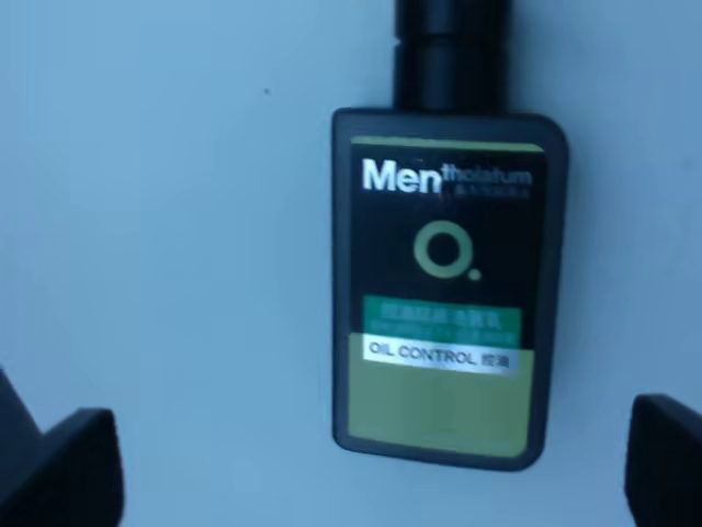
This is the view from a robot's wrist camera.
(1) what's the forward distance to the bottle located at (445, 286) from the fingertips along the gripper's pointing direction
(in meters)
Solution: 0.062 meters.
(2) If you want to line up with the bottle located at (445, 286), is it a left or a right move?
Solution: Right.
